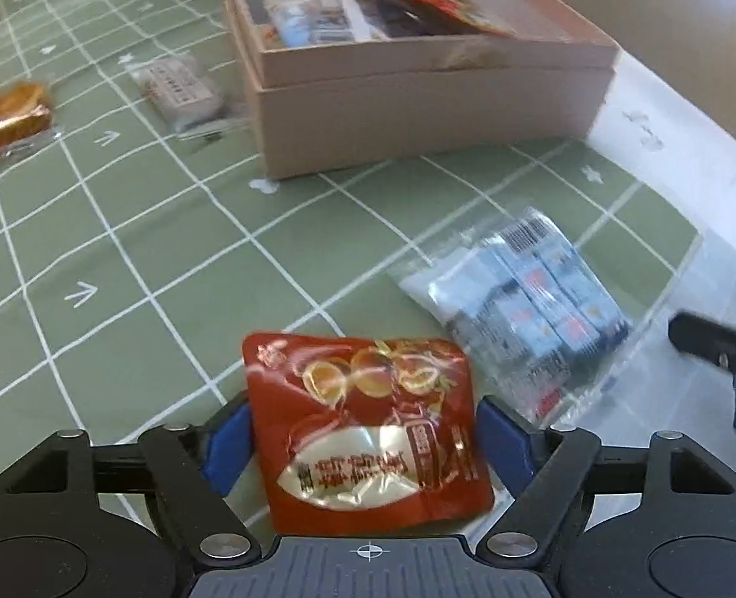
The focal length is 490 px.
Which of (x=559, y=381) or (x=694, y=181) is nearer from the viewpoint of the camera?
(x=559, y=381)

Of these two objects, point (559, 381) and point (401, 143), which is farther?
point (401, 143)

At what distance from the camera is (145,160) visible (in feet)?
0.765

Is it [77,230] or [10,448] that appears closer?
[10,448]

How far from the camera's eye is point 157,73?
26.6 centimetres

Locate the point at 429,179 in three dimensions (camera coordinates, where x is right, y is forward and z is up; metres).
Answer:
(0.030, 0.233, 0.059)

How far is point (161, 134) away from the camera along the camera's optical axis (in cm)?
24.6

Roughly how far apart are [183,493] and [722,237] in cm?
30.2

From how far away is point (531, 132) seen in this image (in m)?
0.255

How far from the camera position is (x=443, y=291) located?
0.184 meters

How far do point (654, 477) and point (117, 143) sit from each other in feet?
0.928

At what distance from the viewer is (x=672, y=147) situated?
0.280 meters

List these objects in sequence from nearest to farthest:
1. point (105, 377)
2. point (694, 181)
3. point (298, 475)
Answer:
1. point (298, 475)
2. point (105, 377)
3. point (694, 181)

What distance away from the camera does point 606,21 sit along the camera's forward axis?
0.584 meters

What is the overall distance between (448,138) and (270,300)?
0.126m

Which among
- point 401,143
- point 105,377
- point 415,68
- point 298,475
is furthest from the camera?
point 401,143

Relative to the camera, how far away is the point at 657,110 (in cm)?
30.7

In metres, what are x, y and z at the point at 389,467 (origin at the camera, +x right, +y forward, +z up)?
(0.006, 0.130, -0.047)

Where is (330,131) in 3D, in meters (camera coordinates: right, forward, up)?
(-0.017, 0.210, 0.075)

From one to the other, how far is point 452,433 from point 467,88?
162 millimetres

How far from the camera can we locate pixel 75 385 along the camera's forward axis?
0.524 ft

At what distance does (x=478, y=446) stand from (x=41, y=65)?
0.417m

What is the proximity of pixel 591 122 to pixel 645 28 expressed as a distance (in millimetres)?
479
